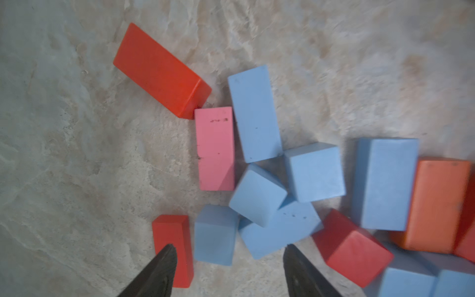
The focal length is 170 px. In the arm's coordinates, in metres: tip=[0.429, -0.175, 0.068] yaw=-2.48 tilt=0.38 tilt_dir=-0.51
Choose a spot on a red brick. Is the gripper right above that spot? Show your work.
Red brick: at (171, 231)
Going straight down, the gripper lands at: (235, 228)
Offset right in the image ≈ -0.055 m
Offset up in the image ≈ -0.013 m
Image right, in the arm's axes = (cos(yaw), sin(yaw)) = (cos(-2.48), sin(-2.48)) = (-0.789, -0.614)
Image up, in the arm's axes = (-sin(yaw), cos(yaw)) = (0.614, -0.789)
Move = offset right × image right + offset up × image up = -0.055 × (-0.789, -0.614) + (-0.013) × (0.614, -0.789) = (0.035, 0.044) m
Goal = tip + move = (0.429, -0.175) + (0.035, 0.044) = (0.464, -0.131) m
Distance to move = √(0.035² + 0.044²) = 0.056 m
Lined up (within 0.02 m)? 0.056 ≥ 0.02, so no
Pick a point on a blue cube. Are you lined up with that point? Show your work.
Blue cube: at (214, 234)
Going straight down, the gripper lands at: (235, 228)
Offset right in the image ≈ -0.014 m
Offset up in the image ≈ -0.004 m
Image right, in the arm's axes = (cos(yaw), sin(yaw)) = (cos(-2.48), sin(-2.48)) = (-0.789, -0.614)
Image up, in the arm's axes = (-sin(yaw), cos(yaw)) = (0.614, -0.789)
Move = offset right × image right + offset up × image up = -0.014 × (-0.789, -0.614) + (-0.004) × (0.614, -0.789) = (0.009, 0.012) m
Goal = tip + move = (0.429, -0.175) + (0.009, 0.012) = (0.438, -0.163) m
Distance to move = √(0.009² + 0.012²) = 0.015 m
Lined up (within 0.02 m)? 0.015 < 0.02, so yes
